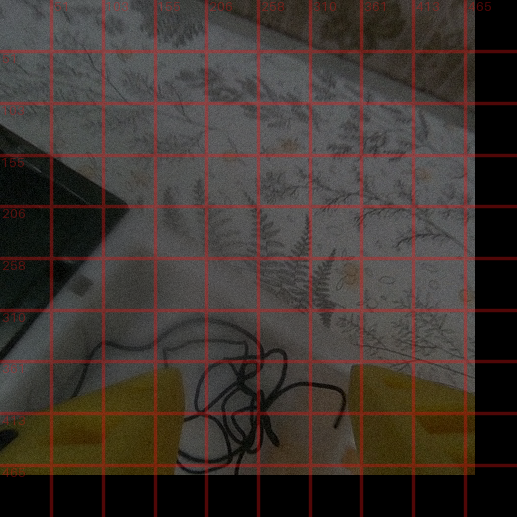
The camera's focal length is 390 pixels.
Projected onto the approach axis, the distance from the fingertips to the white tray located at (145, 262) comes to 3 in.
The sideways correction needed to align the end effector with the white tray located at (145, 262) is 2 in to the left.
